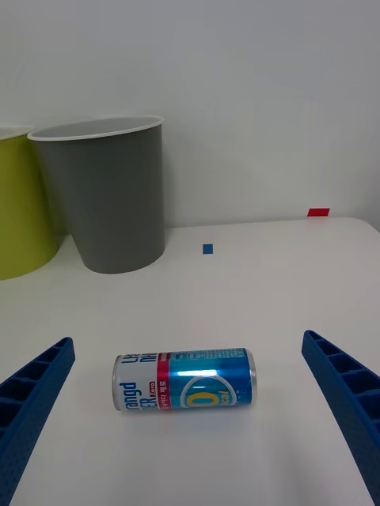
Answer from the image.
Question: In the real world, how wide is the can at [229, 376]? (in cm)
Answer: 5.2 centimeters

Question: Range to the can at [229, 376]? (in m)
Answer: 0.284 meters

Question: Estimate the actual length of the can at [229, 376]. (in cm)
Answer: 13.3 centimeters

